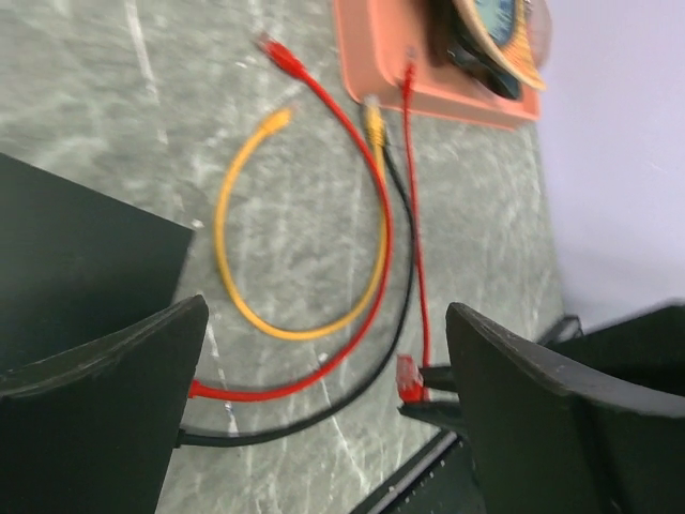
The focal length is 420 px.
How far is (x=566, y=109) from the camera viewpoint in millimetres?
663

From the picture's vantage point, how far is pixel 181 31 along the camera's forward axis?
268mm

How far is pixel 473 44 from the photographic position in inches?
15.73

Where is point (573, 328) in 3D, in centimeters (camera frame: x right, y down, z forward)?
(40.0, 11.8, 71.6)

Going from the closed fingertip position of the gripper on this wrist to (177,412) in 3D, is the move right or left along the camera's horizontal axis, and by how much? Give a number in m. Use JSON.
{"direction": "left", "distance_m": 0.044}

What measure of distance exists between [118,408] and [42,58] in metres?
0.213

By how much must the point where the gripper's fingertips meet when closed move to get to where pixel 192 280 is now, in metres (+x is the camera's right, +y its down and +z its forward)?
(-0.088, -0.005, 0.115)

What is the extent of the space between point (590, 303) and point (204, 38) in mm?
711

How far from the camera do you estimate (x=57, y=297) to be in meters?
0.193

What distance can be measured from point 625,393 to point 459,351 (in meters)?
0.062

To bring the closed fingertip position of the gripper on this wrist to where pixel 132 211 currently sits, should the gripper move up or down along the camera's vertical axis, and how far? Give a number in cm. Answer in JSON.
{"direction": "up", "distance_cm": 4.3}

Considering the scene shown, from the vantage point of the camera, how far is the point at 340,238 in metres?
0.354

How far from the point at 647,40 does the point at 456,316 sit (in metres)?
0.667

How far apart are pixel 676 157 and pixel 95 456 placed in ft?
2.438

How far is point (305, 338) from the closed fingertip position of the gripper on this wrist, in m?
0.176

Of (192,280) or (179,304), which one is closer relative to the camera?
(179,304)

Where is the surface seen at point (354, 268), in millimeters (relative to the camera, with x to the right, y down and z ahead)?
(12, 7, 364)

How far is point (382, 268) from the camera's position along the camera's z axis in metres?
0.383

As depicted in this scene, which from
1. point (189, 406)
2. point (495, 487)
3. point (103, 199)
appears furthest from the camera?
point (189, 406)

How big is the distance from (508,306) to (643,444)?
54.1 cm

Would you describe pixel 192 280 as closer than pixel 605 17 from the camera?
Yes

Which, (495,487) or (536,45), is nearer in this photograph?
(495,487)

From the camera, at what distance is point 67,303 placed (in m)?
0.196

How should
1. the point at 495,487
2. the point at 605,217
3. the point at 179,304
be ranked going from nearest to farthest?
the point at 495,487
the point at 179,304
the point at 605,217

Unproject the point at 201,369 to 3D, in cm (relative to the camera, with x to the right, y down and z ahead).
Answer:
(-8.8, 7.0, 26.5)

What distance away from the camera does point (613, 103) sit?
61.6 cm

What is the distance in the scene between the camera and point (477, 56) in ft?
1.349
